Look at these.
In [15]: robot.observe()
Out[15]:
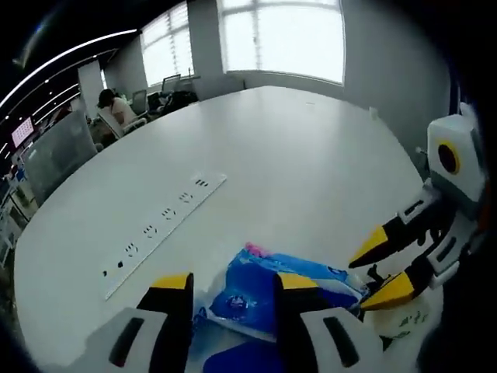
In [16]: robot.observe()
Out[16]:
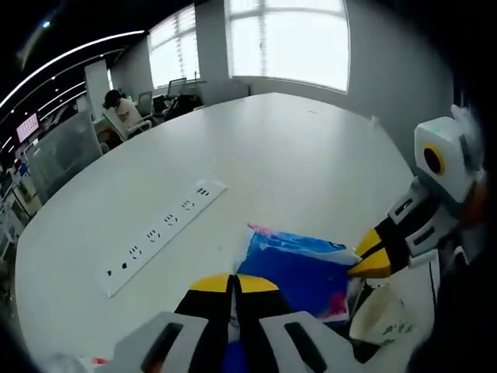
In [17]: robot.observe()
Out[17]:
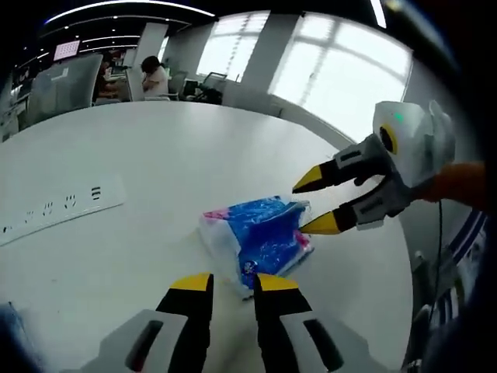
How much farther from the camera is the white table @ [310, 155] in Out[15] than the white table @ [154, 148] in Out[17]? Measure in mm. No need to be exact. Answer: 76 millimeters
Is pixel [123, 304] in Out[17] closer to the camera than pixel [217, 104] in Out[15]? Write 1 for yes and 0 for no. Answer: 1
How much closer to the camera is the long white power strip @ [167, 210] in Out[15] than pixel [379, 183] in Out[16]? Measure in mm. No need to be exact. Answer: 76 millimeters
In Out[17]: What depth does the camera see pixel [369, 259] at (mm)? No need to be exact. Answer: approx. 258 millimeters
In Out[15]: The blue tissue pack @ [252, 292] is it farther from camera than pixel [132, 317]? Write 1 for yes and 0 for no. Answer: 1
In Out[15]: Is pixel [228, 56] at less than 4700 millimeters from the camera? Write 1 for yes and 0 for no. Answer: 1
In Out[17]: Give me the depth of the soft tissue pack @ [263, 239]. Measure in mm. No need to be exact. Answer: approx. 169 millimeters
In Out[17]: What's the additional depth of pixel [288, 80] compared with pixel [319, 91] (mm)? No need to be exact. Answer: approx. 301 millimeters
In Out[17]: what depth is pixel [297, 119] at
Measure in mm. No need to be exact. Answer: approx. 2088 millimeters
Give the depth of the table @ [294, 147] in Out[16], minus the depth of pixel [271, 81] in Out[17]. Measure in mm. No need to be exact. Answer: -1761 millimeters
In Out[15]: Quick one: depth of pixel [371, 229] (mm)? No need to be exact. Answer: approx. 213 millimeters
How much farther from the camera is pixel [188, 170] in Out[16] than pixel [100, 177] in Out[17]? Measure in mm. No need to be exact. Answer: 203 millimeters
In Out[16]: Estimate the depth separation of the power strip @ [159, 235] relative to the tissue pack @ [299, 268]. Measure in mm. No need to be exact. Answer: approx. 132 millimeters
